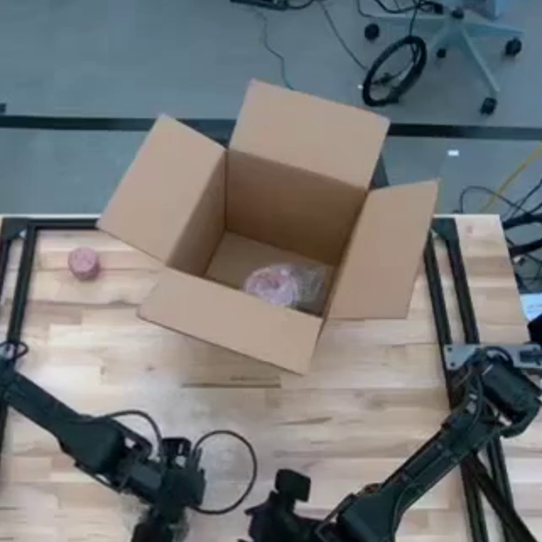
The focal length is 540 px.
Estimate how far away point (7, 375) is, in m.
0.66
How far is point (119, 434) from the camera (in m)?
0.75
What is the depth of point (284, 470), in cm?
84.4
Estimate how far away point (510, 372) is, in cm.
66.1
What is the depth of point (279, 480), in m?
0.84
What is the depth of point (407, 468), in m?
0.67
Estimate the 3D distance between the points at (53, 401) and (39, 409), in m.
0.02
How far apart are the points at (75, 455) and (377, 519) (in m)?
0.41
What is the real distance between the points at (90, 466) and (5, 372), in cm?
17.6
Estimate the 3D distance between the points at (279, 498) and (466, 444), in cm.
31.2
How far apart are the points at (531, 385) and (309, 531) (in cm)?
35.3
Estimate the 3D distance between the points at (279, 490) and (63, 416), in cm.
35.2
